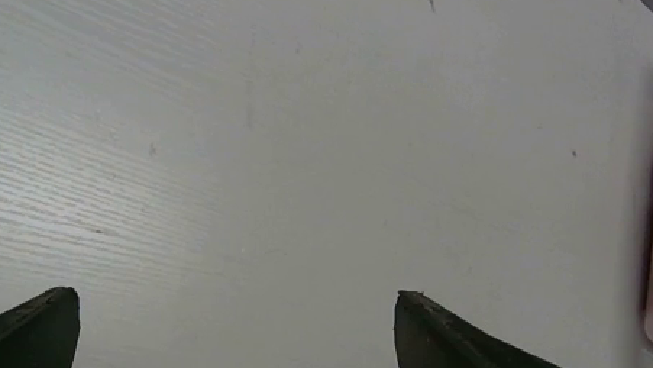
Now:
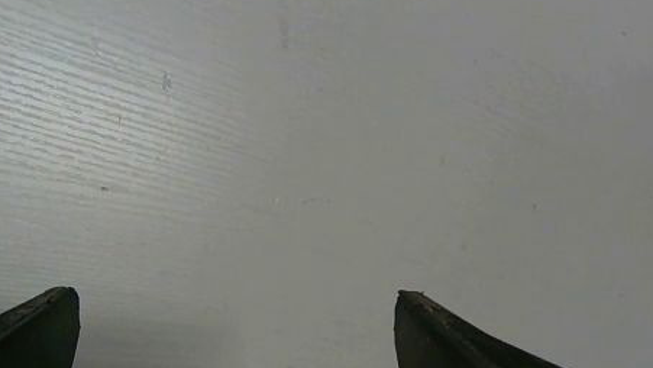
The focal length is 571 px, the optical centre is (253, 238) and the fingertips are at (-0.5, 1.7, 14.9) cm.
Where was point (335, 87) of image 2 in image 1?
[294, 161]
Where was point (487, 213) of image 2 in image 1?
[430, 273]
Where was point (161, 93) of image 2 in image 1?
[148, 158]
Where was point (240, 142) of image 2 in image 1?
[213, 200]
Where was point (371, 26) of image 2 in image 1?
[323, 115]
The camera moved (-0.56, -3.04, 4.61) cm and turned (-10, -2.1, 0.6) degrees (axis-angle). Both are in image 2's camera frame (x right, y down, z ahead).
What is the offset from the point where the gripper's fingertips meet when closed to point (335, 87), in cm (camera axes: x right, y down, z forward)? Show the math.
In image 1: (294, 161)
Lens distortion: small
Without the rotation = (294, 161) rotated by (10, 2.1, -0.6) degrees = (316, 55)
Shift in y = 55 - 87 = -32 px
Pixels from centre = 55 - 238 = -183 px
Depth = (focal length × move down - pixels from centre × move ahead) / shift = (571 × (-3.04) - (-183) × 4.61) / (-32) = (-1735.84 - (-843.63)) / (-32) = -892.21 / (-32) = 27.9 cm
Right of the camera = (x - centre x) × depth / focal length = (335 - 253) × 27.9 / 571 = 4.0 cm
Down from the camera = (y - centre y) × depth / focal length = (87 - 238) × 27.9 / 571 = -7.4 cm
From the fingertips = (right, down, depth) - fingertips = (4.0, -7.4, 27.9) - (-0.5, 1.7, 14.9) = (4.5, -9.1, 13.0) cm
Between the fingers? no
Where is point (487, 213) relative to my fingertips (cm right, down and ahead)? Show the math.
In image 1: (430, 273)
Lens distortion: small
Without the rotation = (430, 273) rotated by (10, 2.1, -0.6) degrees = (454, 171)
Shift in y = 171 - 213 = -42 px
Pixels from centre = 171 - 238 = -67 px
Depth = (focal length × move down - pixels from centre × move ahead) / shift = (571 × (-3.04) - (-67) × 4.61) / (-42) = (-1735.84 - (-308.87)) / (-42) = -1426.97 / (-42) = 34.0 cm
Right of the camera = (x - centre x) × depth / focal length = (487 - 253) × 34.0 / 571 = 13.9 cm
Down from the camera = (y - centre y) × depth / focal length = (213 - 238) × 34.0 / 571 = -1.5 cm
From the fingertips = (right, down, depth) - fingertips = (13.9, -1.5, 34.0) - (-0.5, 1.7, 14.9) = (14.4, -3.2, 19.1) cm
Between the fingers? no
